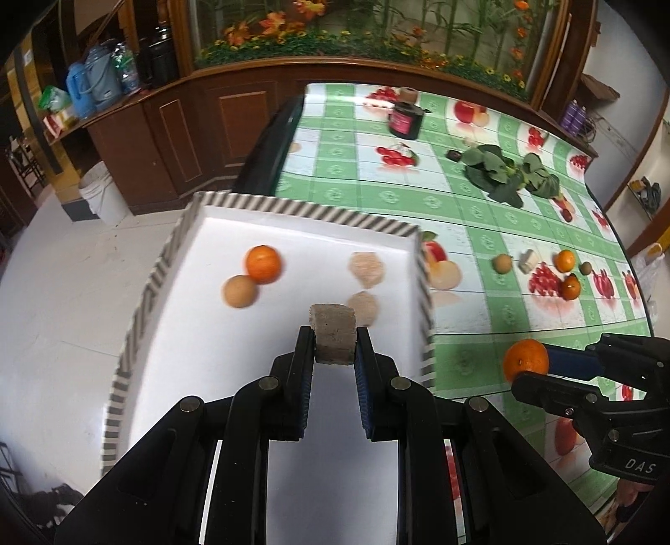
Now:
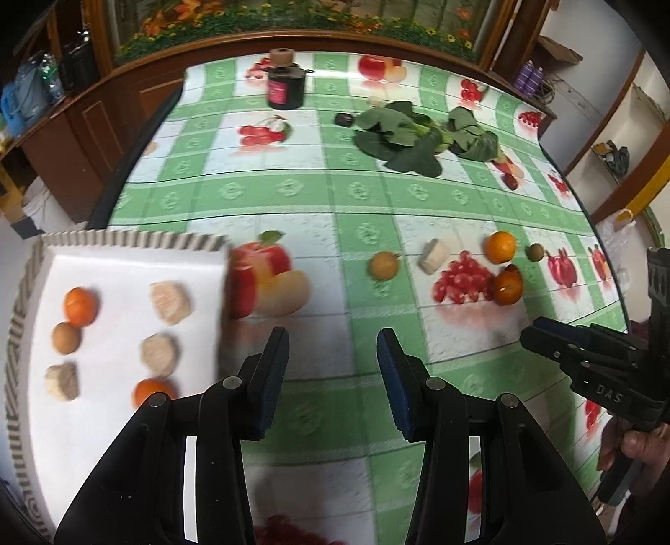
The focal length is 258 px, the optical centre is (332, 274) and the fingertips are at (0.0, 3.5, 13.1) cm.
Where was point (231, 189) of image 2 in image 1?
[389, 196]
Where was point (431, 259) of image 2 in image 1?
[529, 263]
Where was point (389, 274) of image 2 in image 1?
[506, 270]
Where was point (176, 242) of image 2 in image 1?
[376, 224]
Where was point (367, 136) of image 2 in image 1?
[474, 172]
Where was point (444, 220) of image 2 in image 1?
[529, 240]
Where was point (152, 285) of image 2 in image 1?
[354, 253]
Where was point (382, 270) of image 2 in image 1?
[503, 266]
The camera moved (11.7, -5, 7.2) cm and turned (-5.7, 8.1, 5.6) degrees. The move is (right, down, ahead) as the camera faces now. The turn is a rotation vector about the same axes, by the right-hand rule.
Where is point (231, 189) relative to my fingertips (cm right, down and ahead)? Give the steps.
In image 1: (389, 196)
Lens distortion: too large to triangulate
Depth ≈ 23.3 cm
Right of the camera ≈ -10.0 cm
Down from the camera ≈ -8.4 cm
From the fingertips = (right, down, depth) - fingertips = (-10.0, -8.4, 23.3) - (0.0, 3.5, 13.1) = (-10.0, -11.9, 10.2) cm
Between the fingers? no
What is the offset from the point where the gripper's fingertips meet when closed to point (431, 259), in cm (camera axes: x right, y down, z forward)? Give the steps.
In image 1: (529, 263)
Lens distortion: too large to triangulate
Depth ≈ 20.1 cm
Right of the camera ≈ 8.1 cm
Down from the camera ≈ -1.2 cm
From the fingertips = (right, down, depth) - fingertips = (8.1, -1.2, 20.1) - (0.0, 3.5, 13.1) = (8.1, -4.7, 7.0) cm
Between the fingers? no
